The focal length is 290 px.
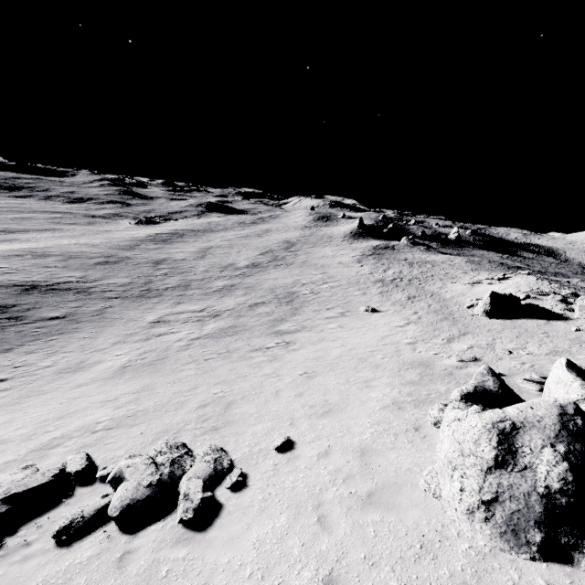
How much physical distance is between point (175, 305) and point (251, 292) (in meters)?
9.99

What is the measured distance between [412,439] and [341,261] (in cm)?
4516

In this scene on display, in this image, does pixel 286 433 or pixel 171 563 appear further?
pixel 286 433

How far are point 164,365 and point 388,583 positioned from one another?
15.9 meters

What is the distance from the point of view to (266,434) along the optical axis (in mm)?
10180

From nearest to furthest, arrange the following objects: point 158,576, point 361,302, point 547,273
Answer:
point 158,576 < point 361,302 < point 547,273

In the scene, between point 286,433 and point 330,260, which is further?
point 330,260

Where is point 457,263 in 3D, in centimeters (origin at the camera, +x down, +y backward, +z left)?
(-518, -5266, -2970)

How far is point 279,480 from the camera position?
312 inches

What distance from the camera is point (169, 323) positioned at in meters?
26.6

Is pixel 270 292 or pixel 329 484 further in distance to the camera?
pixel 270 292

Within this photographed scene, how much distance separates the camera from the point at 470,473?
6328 millimetres

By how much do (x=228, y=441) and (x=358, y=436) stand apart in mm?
4355

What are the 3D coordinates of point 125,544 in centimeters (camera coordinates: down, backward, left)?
(549, -638, 364)

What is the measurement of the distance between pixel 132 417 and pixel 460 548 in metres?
11.6

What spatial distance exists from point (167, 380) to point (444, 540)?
537 inches

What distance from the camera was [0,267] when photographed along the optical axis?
35688 mm

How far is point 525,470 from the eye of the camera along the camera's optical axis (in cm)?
585

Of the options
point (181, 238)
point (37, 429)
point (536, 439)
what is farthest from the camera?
point (181, 238)

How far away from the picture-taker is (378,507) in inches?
265

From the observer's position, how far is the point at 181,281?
1566 inches

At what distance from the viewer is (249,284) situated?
40.8 meters

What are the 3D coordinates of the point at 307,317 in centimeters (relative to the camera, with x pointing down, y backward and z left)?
(243, -2828, -146)
